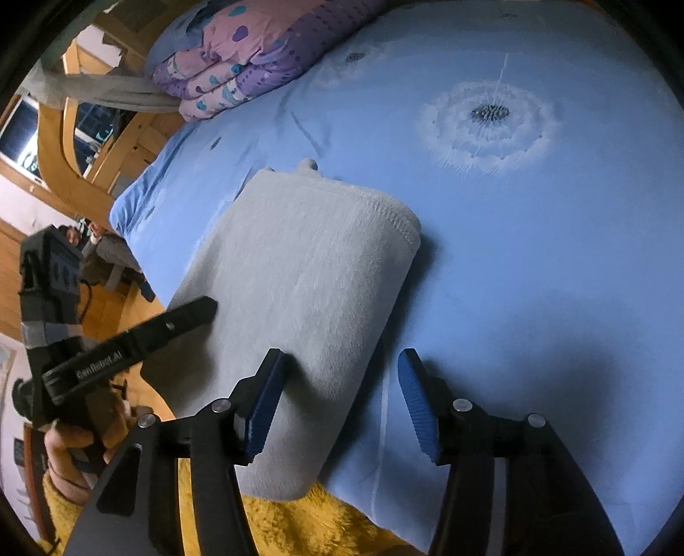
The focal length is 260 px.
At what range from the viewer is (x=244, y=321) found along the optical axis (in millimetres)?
144

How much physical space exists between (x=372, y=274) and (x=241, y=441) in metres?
0.091

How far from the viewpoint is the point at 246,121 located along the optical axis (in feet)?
1.445

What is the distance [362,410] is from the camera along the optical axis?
0.438 feet

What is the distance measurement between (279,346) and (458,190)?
5.98 inches

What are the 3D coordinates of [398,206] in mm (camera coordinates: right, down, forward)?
(29, -37, 130)

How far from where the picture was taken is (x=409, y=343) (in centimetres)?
14.3

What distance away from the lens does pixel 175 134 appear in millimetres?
741

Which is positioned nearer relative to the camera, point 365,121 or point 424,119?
point 424,119

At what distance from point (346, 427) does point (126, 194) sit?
0.965 metres

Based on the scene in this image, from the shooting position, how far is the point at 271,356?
0.363ft

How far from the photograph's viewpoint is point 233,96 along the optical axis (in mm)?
536

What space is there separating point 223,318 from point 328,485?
0.123 metres

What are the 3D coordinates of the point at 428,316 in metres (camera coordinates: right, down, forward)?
(0.050, 0.022, 0.144)

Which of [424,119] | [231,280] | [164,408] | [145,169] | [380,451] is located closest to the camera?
[380,451]

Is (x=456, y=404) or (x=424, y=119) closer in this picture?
(x=456, y=404)

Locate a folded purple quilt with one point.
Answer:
[240,64]

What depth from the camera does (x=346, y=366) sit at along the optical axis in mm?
120
